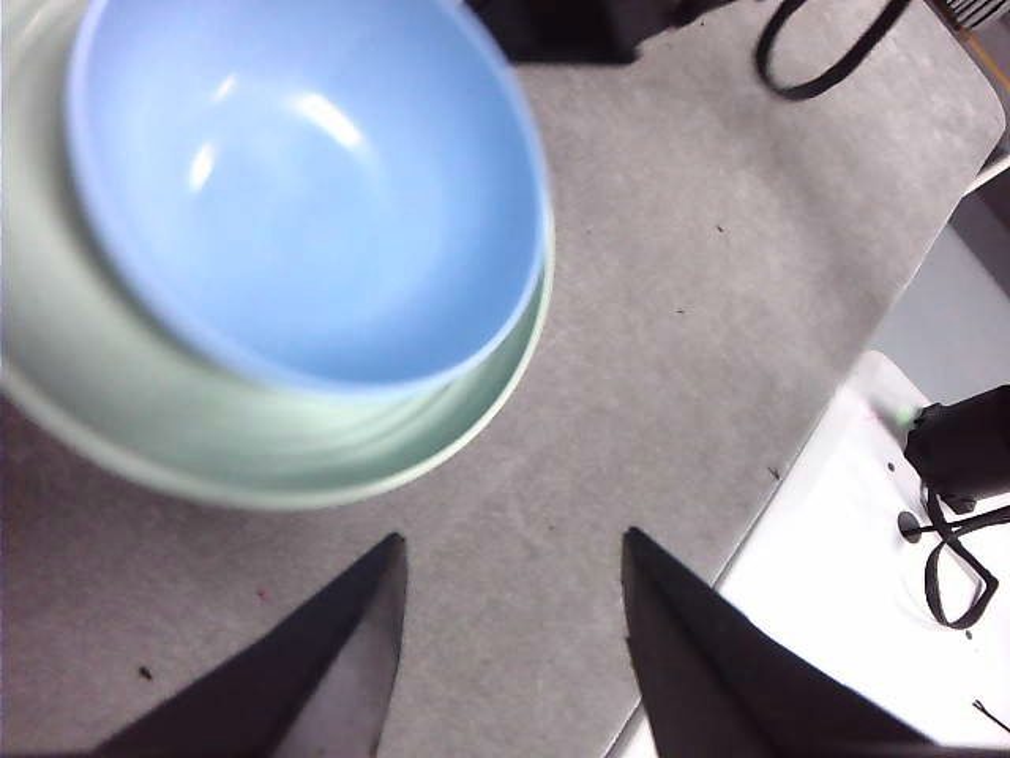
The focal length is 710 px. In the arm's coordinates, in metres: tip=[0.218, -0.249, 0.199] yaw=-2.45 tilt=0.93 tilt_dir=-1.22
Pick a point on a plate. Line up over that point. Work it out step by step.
Plate: pixel (190, 435)
Spot straight below the gripper: (325, 669)
Offset right in the picture ~ -0.061 m
Offset up in the picture ~ 0.062 m
Picture right, in the arm's axes = (cos(yaw), sin(yaw)) = (cos(-2.45), sin(-2.45)) = (-0.770, -0.638)
Picture up, in the arm's axes = (-sin(yaw), cos(yaw)) = (0.638, -0.770)
Move = offset right * picture right + offset up * picture up = -0.061 * (-0.770, -0.638) + 0.062 * (0.638, -0.770) = (0.087, -0.009) m
Goal = tip + move = (0.218, -0.249) + (0.087, -0.009) = (0.305, -0.258) m
Length of the move = sqrt(0.087**2 + (-0.009)**2) = 0.087 m
Lined up before moving (within 0.02 m)? 0.087 >= 0.02, so no
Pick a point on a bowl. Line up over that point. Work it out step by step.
Bowl: pixel (300, 174)
Spot straight below the gripper: (325, 669)
Offset right in the picture ~ -0.043 m
Offset up in the picture ~ 0.163 m
Picture right, in the arm's axes = (cos(yaw), sin(yaw)) = (cos(-2.45), sin(-2.45)) = (-0.770, -0.638)
Picture up, in the arm's axes = (-sin(yaw), cos(yaw)) = (0.638, -0.770)
Move = offset right * picture right + offset up * picture up = -0.043 * (-0.770, -0.638) + 0.163 * (0.638, -0.770) = (0.137, -0.098) m
Goal = tip + move = (0.218, -0.249) + (0.137, -0.098) = (0.355, -0.347) m
Length of the move = sqrt(0.137**2 + (-0.098)**2) = 0.168 m
Lined up before moving (within 0.02 m)? 0.168 >= 0.02, so no
